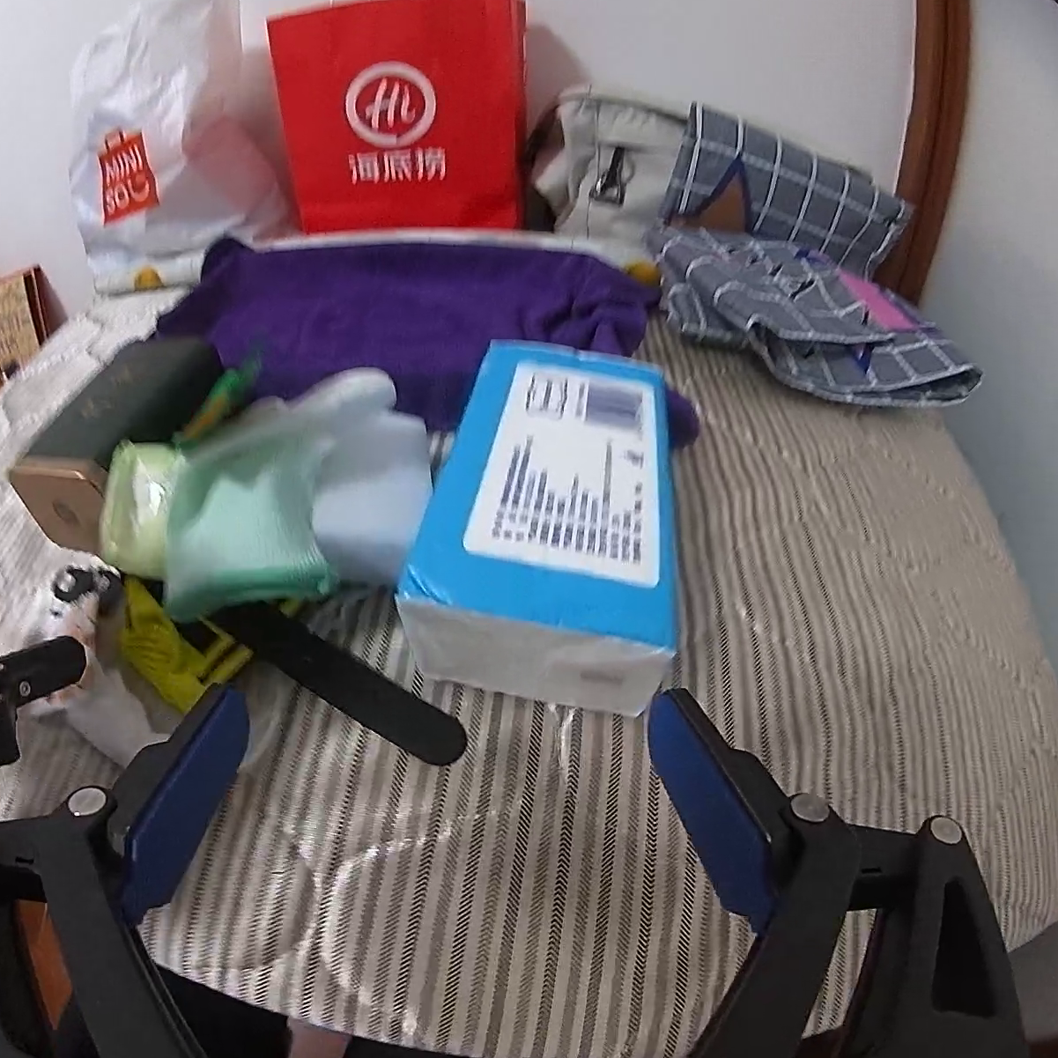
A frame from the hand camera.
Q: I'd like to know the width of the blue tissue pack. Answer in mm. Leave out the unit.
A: 86
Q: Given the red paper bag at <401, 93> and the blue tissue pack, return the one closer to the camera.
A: blue tissue pack
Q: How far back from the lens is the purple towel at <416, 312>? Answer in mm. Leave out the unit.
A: 389
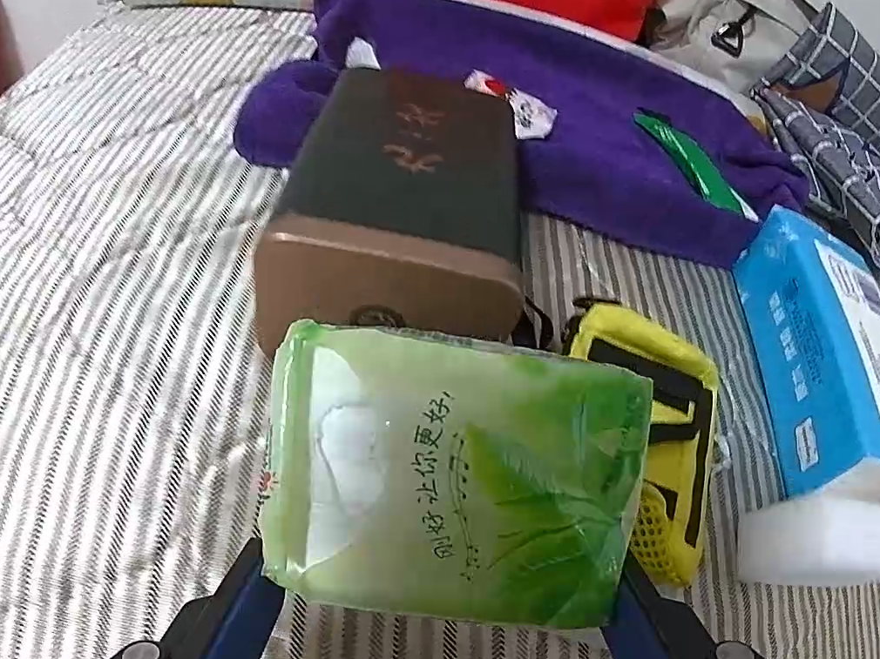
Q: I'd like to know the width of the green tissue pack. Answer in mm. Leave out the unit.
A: 68
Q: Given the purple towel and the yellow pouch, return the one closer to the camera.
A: yellow pouch
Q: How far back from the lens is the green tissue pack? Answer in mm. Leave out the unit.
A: 92
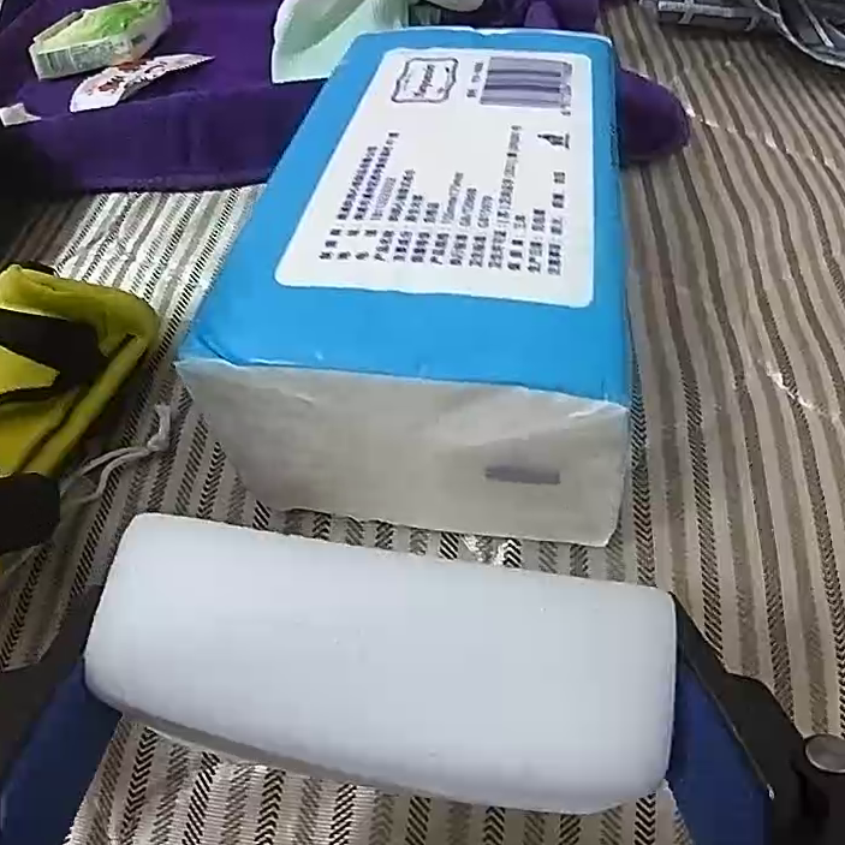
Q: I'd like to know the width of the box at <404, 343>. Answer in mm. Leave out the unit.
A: 84
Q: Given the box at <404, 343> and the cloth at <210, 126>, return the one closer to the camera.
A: box
